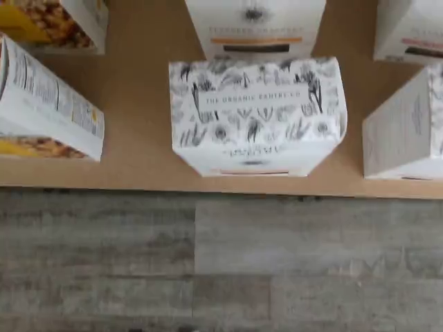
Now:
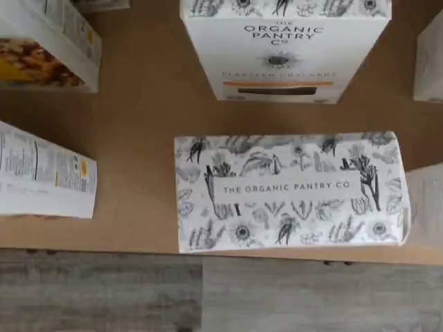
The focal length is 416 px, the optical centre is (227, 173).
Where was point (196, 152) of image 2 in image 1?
[185, 73]
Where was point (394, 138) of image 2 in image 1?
[333, 59]
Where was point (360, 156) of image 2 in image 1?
[308, 72]
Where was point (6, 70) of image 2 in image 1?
[29, 30]
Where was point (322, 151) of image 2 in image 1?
[280, 69]
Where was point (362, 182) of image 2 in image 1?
[309, 91]
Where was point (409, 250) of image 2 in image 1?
[369, 185]
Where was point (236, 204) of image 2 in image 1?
[215, 111]
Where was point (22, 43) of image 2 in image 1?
[46, 1]
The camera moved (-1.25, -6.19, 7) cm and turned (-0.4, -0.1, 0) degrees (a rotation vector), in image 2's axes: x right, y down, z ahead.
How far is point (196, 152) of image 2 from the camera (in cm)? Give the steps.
In image 1: (185, 73)
Lens distortion: small
Corrected for the turn = (185, 73) rotated by (0.4, 0.1, 0) degrees = (186, 70)
Shift in y = 70 - 152 = -82 px
Pixels from centre = 70 - 173 = -103 px
Depth = (focal length · move down - pixels from centre · move ahead) / shift = (416 · (-6.19) - (-103) · 7) / (-82) = (-2575.04 - (-721)) / (-82) = -1854.04 / (-82) = 22.6 cm
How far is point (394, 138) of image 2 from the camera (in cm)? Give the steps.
In image 1: (333, 59)
Lens distortion: small
Corrected for the turn = (333, 59) rotated by (0.4, 0.1, 0) degrees = (334, 56)
Shift in y = 56 - 138 = -82 px
Pixels from centre = 56 - 173 = -117 px
Depth = (focal length · move down - pixels from centre · move ahead) / shift = (416 · (-6.19) - (-117) · 7) / (-82) = (-2575.04 - (-819)) / (-82) = -1756.04 / (-82) = 21.4 cm
